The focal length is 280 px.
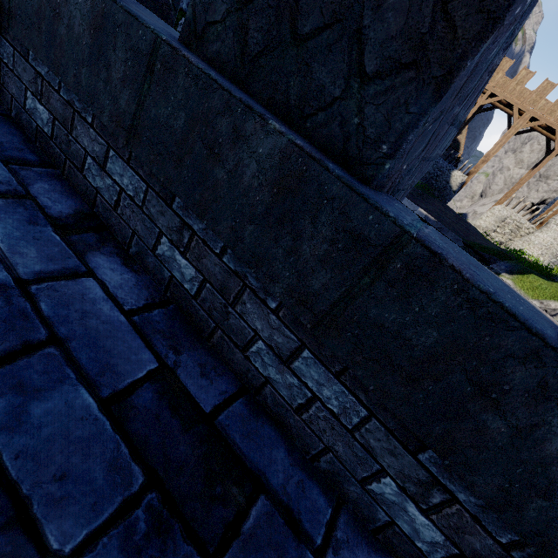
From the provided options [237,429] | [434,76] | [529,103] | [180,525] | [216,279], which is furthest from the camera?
[529,103]

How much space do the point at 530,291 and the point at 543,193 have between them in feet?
155

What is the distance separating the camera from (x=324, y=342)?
44.2 inches

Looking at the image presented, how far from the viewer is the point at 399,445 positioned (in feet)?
3.49

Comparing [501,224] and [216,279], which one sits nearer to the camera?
[216,279]

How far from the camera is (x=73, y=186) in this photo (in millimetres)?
1811

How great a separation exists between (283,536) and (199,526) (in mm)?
321

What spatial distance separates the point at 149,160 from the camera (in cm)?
140

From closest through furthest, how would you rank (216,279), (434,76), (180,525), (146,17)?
(180,525) → (434,76) → (216,279) → (146,17)

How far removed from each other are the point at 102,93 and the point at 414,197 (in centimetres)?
2245

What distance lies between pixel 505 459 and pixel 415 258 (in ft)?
2.30

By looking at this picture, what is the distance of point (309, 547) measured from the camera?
103cm

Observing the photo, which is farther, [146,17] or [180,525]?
[146,17]

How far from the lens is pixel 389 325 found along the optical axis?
3.22 feet

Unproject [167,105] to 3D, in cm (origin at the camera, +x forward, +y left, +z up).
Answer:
(127, 51, 79)

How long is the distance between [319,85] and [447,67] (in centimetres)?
48

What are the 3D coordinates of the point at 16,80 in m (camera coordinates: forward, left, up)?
(1.89, 1.78, 1.34)

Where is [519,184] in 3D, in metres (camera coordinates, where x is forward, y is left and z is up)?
(26.53, -22.84, 9.00)

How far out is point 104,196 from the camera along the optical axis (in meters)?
1.67

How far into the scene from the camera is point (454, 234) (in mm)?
17531

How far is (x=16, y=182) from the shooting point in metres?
1.56

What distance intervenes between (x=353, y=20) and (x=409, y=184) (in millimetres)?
1067

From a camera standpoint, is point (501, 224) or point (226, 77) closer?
point (226, 77)
